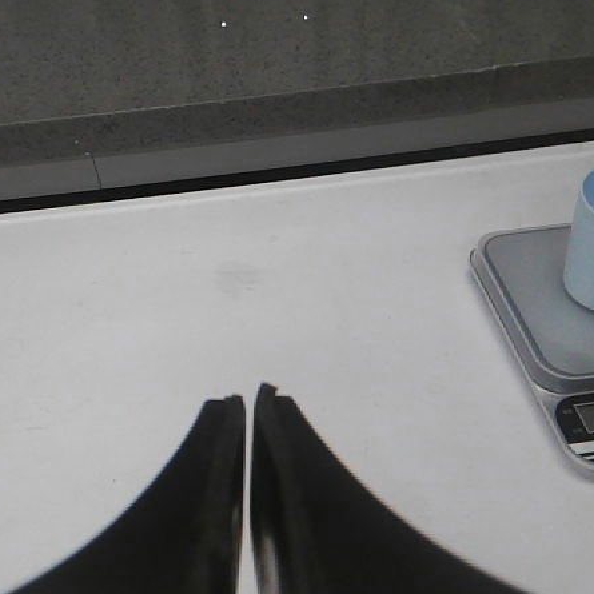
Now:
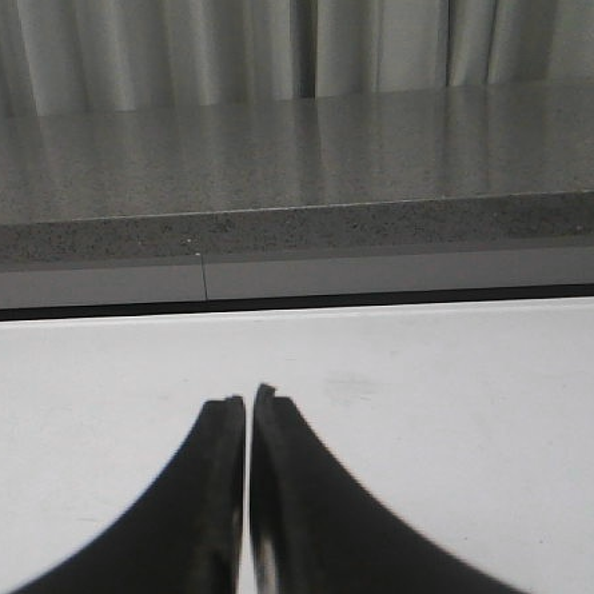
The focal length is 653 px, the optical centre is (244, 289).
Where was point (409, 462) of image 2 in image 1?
[284, 347]
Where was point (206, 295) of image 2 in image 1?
[99, 184]
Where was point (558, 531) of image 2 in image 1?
[388, 395]
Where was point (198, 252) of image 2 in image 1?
[87, 152]
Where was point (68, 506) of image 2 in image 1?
[17, 418]
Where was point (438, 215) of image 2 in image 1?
[307, 105]
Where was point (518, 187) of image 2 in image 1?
[377, 72]
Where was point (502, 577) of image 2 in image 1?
[347, 436]
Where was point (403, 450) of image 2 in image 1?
[280, 336]
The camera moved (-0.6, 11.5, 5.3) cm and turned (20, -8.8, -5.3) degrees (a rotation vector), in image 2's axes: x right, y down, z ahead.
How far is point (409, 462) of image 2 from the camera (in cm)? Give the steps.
Match in image 1: (284, 347)
Lens distortion: small
Corrected for the turn = (284, 347) rotated by (-20, 8.8, 5.3) degrees = (379, 608)
Parallax in y = 608 - 462 = 146 px
Pixels from centre = 608 - 289 = 319 px
Depth = (focal length * move down - pixels from centre * move ahead) / parallax = (653 * 11.5 - 319 * 5.3) / 146 = (7509.5 - 1690.7) / 146 = 5818.8 / 146 = 39.9 cm
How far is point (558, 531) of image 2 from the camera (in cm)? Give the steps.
Match in image 1: (388, 395)
Lens distortion: small
Corrected for the turn = (388, 395) rotated by (-20, 8.8, 5.3) degrees = (503, 689)
Parallax in y = 689 - 531 = 158 px
Pixels from centre = 689 - 289 = 400 px
Depth = (focal length * move down - pixels from centre * move ahead) / parallax = (653 * 11.5 - 400 * 5.3) / 158 = (7509.5 - 2120) / 158 = 5389.5 / 158 = 34.1 cm
